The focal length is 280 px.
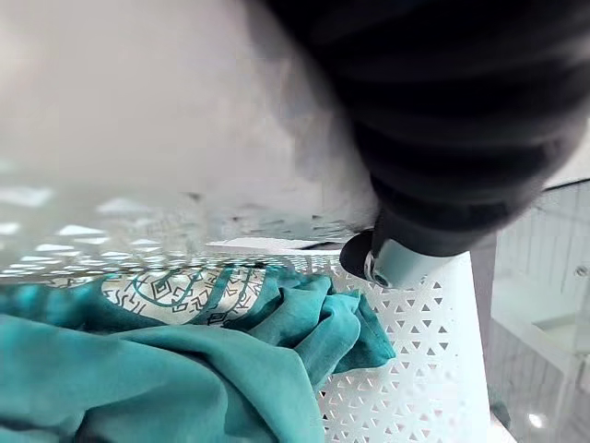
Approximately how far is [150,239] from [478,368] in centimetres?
20.3

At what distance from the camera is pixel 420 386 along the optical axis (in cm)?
17.8

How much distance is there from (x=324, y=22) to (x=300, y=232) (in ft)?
0.223

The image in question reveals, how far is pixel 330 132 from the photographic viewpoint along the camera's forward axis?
0.217ft

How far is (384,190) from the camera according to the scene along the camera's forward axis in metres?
0.066

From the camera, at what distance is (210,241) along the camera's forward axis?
0.308ft

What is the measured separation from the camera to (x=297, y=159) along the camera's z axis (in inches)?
2.66

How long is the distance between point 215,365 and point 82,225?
71 mm

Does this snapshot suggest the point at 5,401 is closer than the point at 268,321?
Yes

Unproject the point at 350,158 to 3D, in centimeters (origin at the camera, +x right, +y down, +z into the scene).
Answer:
(1.2, -1.8, 7.1)

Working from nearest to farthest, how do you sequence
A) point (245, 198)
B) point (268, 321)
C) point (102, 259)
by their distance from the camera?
point (245, 198)
point (102, 259)
point (268, 321)

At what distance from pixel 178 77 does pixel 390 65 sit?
35 mm

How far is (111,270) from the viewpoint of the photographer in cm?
12.3

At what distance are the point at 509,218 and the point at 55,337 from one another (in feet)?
0.442

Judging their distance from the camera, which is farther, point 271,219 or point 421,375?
point 421,375

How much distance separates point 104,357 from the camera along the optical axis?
93mm

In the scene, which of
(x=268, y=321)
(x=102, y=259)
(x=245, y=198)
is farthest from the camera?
(x=268, y=321)

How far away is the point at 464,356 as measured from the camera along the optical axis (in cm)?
18.1

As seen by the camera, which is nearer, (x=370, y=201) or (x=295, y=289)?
(x=370, y=201)

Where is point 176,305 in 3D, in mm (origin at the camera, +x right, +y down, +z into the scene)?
(-62, 37, 138)

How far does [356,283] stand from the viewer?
0.650 ft

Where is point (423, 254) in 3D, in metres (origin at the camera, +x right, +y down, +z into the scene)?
(0.034, 0.007, 0.079)
